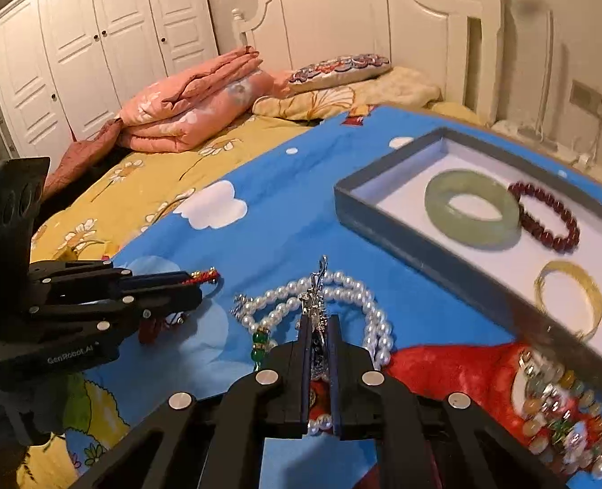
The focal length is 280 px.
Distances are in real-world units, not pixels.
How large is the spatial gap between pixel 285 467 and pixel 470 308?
0.133 meters

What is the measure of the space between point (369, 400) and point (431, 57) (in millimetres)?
1118

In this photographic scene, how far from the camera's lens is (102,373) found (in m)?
0.142

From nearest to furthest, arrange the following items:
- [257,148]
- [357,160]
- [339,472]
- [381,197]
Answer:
[339,472] < [381,197] < [357,160] < [257,148]

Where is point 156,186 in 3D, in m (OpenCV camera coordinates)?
(-0.427, -0.175, 0.724)

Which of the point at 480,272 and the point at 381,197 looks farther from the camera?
the point at 381,197

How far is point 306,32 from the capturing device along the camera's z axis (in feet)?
3.576

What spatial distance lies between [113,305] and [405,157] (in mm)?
248

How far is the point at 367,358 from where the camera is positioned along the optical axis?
0.282 feet

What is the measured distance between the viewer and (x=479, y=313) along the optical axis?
13.3cm

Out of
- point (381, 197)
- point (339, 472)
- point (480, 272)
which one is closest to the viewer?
point (339, 472)

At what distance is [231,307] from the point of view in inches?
6.61

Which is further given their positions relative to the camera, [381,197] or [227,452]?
[381,197]

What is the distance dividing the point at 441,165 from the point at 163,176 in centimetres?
77.8

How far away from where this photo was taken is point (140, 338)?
0.160 meters

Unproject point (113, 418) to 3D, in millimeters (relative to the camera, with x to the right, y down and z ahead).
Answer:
(-121, 106, 117)

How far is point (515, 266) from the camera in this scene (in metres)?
0.148

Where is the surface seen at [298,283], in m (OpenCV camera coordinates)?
(-0.002, 0.024, 0.169)

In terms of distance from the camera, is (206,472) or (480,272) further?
(480,272)

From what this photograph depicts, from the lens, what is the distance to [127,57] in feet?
4.313

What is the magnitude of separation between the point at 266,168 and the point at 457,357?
0.785ft

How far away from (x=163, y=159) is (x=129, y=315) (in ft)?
3.001

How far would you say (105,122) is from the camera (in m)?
1.451
